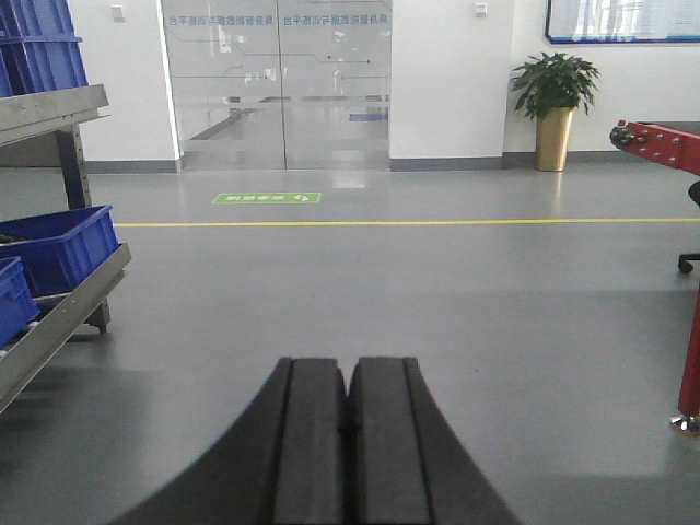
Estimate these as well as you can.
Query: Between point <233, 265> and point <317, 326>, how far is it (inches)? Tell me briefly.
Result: The real-world distance between point <317, 326> and point <233, 265> is approximately 29.6 in.
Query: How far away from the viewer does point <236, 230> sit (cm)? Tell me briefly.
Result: From the viewpoint of this photo, point <236, 230> is 311.9 cm away.
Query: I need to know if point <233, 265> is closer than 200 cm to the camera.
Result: no
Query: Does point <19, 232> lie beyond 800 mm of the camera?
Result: yes
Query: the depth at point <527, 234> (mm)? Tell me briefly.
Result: Point <527, 234> sits 3005 mm from the camera.
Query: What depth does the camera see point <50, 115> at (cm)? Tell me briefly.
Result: Point <50, 115> has a depth from the camera of 148.9 cm.
